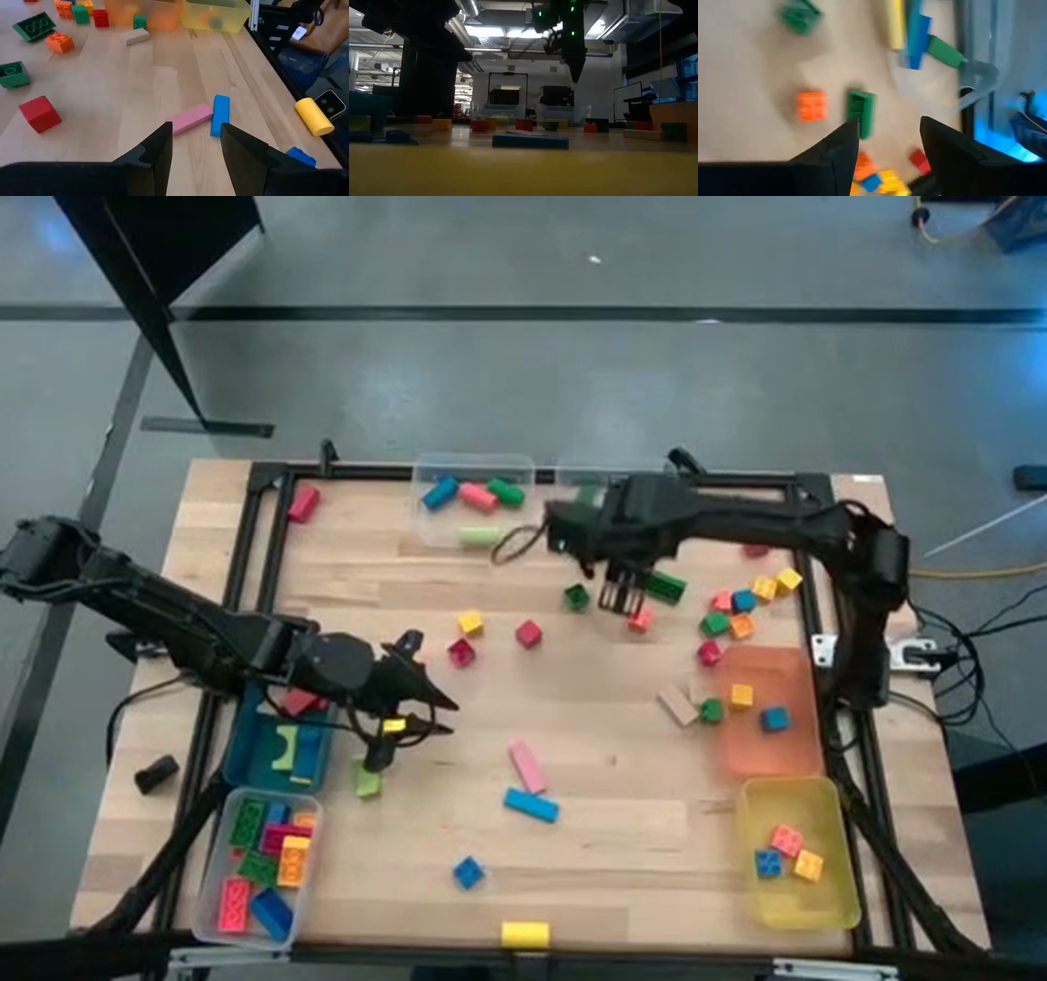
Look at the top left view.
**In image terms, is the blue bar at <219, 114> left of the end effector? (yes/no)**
No.

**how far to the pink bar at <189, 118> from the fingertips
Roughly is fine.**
About 15 centimetres.

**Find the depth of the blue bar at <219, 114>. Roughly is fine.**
About 27 centimetres.

